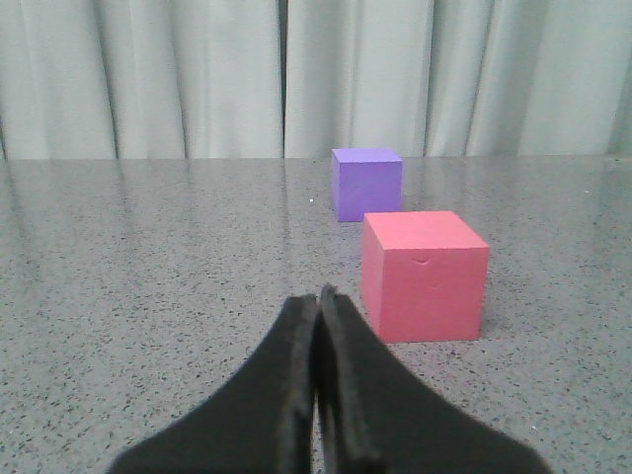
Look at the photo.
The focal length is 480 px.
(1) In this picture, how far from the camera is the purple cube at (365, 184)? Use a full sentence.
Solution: The depth of the purple cube at (365, 184) is 18.0 inches.
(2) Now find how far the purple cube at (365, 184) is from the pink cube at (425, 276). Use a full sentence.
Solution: A straight line from the pink cube at (425, 276) to the purple cube at (365, 184) would be 7.8 inches long.
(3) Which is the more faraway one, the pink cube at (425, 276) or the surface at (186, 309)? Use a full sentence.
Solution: As for the pink cube at (425, 276) and the surface at (186, 309), the farther away is the surface at (186, 309).
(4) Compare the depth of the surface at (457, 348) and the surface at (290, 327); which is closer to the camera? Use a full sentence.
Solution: For the surface at (457, 348) versus the surface at (290, 327), closer to the camera is the surface at (290, 327).
